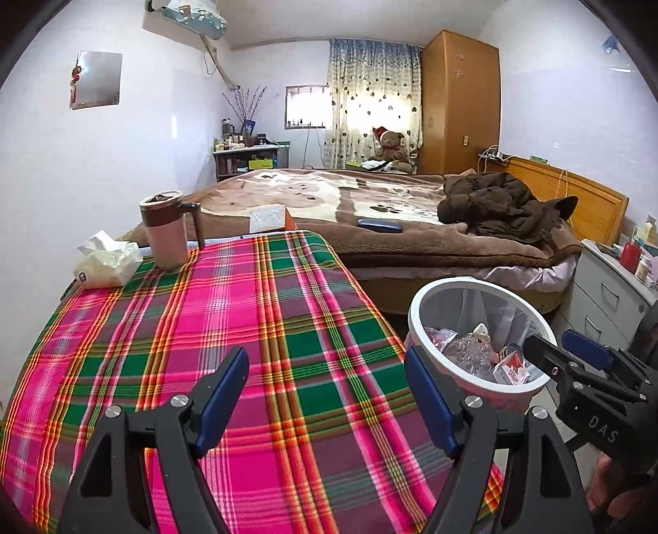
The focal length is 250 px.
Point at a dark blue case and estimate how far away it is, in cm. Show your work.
Location: (379, 225)
Endpoints: (356, 223), (402, 227)
Span in the image = sqrt((402 - 356)^2 + (227 - 223)^2) = 46 px
True span: about 14.7 cm
Distance = focal length * true span / span in the image = 250 * 14.7 / 46 = 79.9 cm
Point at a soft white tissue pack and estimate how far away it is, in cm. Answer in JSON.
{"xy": [107, 263], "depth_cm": 32.3}
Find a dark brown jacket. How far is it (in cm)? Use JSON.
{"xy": [498, 206], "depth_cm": 75.1}
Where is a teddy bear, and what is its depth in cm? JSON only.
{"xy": [391, 146], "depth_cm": 227.0}
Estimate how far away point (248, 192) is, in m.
1.122
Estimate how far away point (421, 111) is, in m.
2.021
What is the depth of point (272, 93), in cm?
214.0
